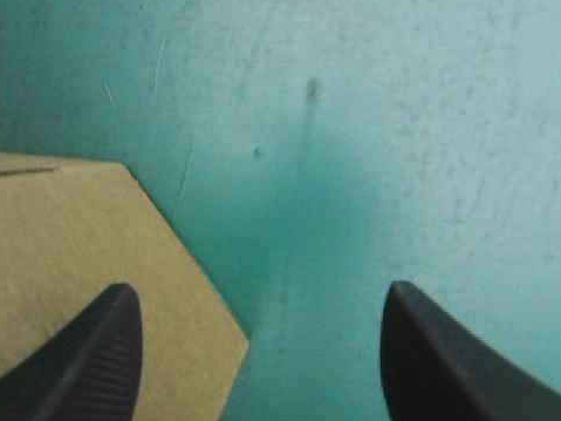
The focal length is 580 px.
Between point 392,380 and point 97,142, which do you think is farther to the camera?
point 97,142

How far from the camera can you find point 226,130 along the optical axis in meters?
0.27

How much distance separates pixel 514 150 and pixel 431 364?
189 millimetres

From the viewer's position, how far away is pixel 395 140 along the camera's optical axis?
26.1 centimetres

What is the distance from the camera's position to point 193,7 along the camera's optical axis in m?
0.26

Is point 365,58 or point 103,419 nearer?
point 103,419

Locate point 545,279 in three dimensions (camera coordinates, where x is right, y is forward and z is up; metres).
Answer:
(0.116, 0.265, -0.030)

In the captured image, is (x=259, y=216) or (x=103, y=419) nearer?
(x=103, y=419)

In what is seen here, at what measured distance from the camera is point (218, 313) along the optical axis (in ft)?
0.86

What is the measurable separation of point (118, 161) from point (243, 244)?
0.231 ft

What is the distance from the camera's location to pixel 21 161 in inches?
9.87

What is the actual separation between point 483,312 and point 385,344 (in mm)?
166

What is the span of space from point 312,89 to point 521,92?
3.55 inches

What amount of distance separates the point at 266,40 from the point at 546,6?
0.396ft

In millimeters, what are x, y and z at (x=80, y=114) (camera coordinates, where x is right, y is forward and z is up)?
(-95, 267, 45)

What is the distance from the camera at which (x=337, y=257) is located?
10.58 inches

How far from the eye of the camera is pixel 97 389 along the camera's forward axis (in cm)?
9.4

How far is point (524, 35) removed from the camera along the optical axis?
0.25 m

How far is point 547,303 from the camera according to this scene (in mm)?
266

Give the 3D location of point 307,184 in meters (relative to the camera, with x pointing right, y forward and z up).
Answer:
(0.012, 0.265, 0.012)

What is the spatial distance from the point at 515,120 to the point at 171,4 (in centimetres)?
16.2
